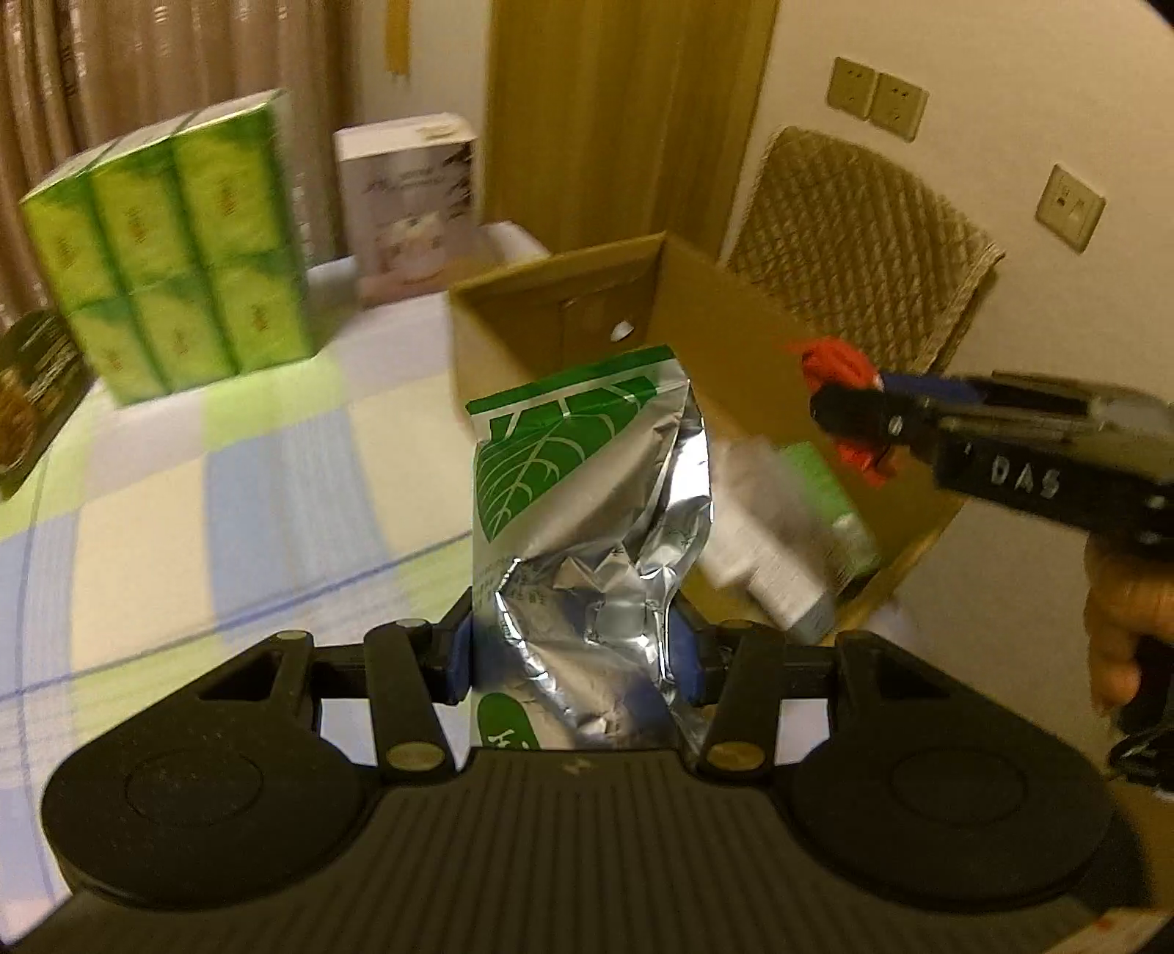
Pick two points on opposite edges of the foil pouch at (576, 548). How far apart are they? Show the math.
True size ≈ 5.5 cm
Edges: (473, 549), (702, 547)
Apparent size = √((702 − 473)² + (549 − 547)²) = 229 px
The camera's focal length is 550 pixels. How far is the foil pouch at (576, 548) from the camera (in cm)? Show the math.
Distance from the camera = focal length × true size / apparent size = 550 × 5.5 / 229 = 13.2 cm
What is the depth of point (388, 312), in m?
0.560
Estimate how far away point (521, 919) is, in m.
0.037
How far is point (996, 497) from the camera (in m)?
0.116
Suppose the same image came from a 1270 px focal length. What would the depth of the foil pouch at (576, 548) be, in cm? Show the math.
Distance from the camera = focal length × true size / apparent size = 1270 × 5.5 / 229 = 30.5 cm
